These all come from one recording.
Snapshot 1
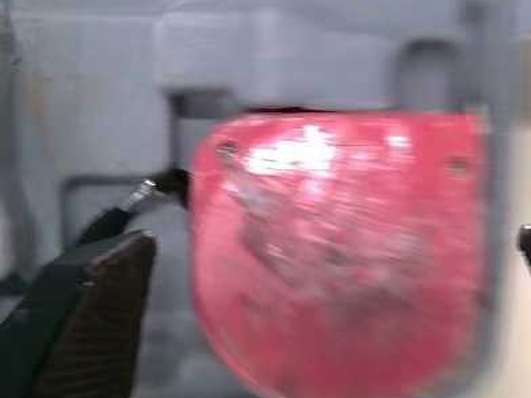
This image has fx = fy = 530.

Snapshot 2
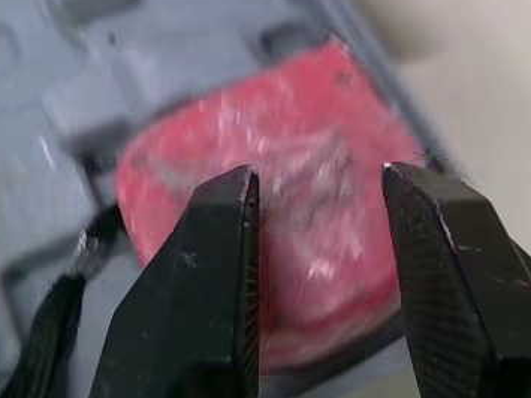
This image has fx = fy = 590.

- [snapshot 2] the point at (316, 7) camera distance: 14.3 cm
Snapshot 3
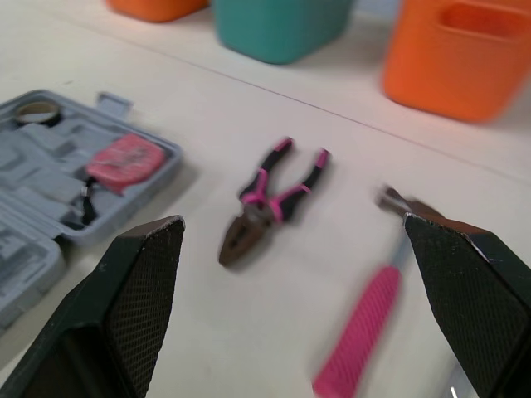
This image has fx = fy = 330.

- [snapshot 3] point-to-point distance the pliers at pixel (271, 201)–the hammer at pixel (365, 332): 12.0 cm
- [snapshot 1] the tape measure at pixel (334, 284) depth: 9.9 cm
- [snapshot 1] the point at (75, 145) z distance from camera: 11.1 cm
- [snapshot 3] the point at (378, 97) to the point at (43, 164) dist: 39.4 cm
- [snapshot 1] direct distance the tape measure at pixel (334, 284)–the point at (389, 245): 1.3 cm
